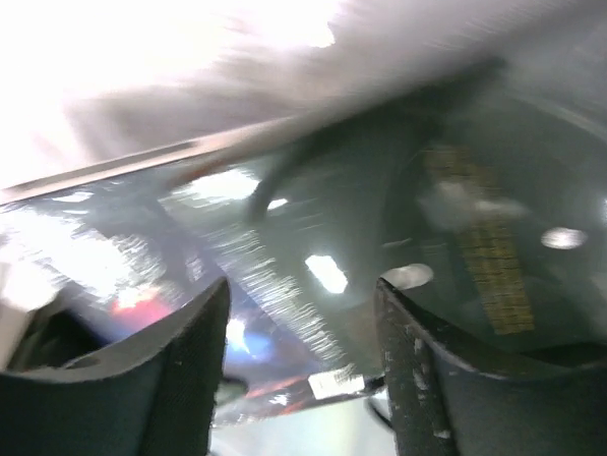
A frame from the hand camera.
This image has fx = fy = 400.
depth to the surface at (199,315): 10.7 centimetres
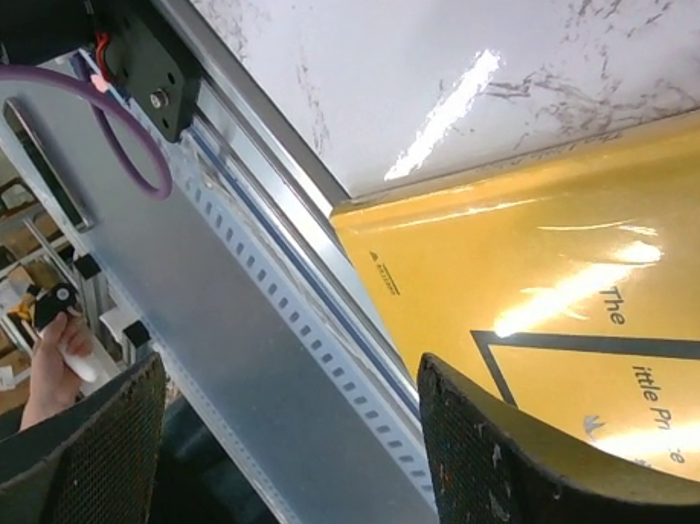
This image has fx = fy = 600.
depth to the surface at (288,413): 47.9 centimetres
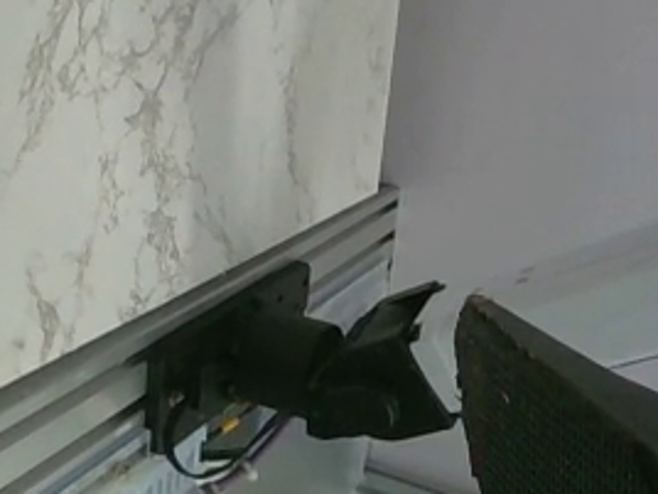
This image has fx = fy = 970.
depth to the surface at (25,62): 39.3 centimetres
